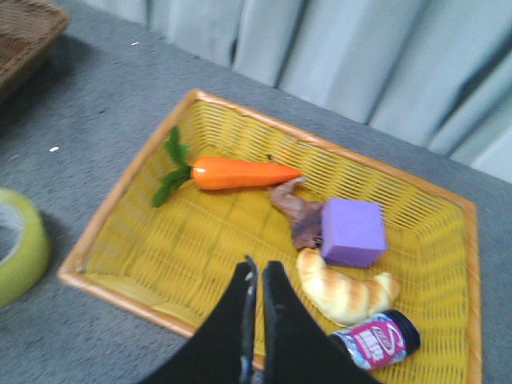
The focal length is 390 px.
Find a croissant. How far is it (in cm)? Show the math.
Position in the image: (347, 299)
Edge pixels: (299, 277), (390, 307)
Apparent size = sqrt((390 - 299)^2 + (307 - 277)^2) = 96 px
Actual size ≈ 10.0 cm
Distance from the camera = focal length * actual size / apparent size = 390 * 10.0 / 96 = 40.6 cm
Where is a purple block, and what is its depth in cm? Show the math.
Position in the image: (353, 223)
Edge pixels: (354, 200), (354, 266)
Apparent size = 266 - 200 = 66 px
Actual size ≈ 7.8 cm
Distance from the camera = focal length * actual size / apparent size = 390 * 7.8 / 66 = 46.1 cm
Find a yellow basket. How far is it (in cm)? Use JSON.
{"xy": [162, 262], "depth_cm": 42.9}
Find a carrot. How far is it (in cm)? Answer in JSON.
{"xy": [210, 172], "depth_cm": 47.2}
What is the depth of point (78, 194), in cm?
46.7
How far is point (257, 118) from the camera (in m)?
0.509
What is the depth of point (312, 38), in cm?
58.9
